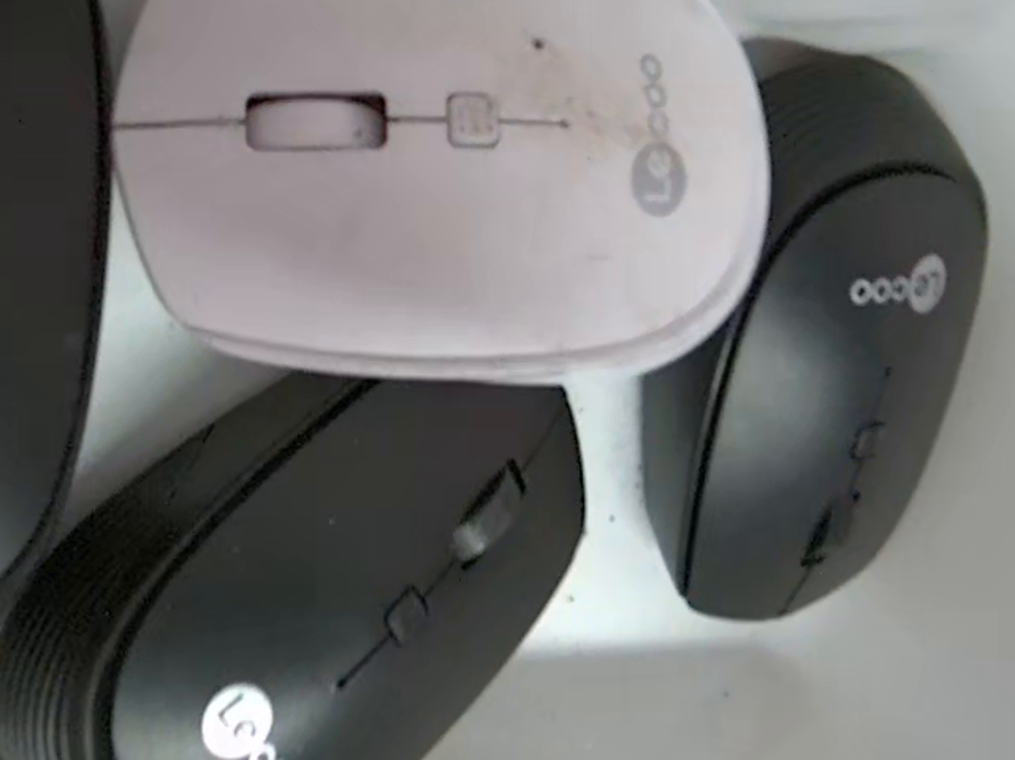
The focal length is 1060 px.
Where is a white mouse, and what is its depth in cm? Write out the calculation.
Location: (445, 148)
Opposite edges: (116, 128), (769, 163)
Size in pixels = √((769 − 116)² + (163 − 128)²) = 654 px
Real size ≈ 8.8 cm
Distance = focal length × real size / size in pixels = 1060 × 8.8 / 654 = 14.3 cm
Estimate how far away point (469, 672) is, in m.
0.162
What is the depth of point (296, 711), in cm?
14.5
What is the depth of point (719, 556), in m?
0.186
